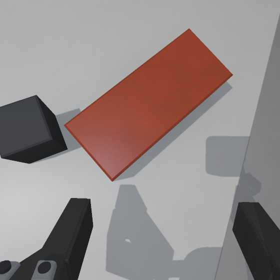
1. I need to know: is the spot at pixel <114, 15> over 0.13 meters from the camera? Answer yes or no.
Yes.
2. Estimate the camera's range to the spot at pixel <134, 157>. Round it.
~0.15 meters.
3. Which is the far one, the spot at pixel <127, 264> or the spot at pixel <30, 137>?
The spot at pixel <127, 264>.
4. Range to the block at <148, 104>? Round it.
~0.16 meters.
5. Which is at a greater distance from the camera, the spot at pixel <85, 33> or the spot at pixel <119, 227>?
The spot at pixel <85, 33>.
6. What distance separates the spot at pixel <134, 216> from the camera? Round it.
~0.18 meters.
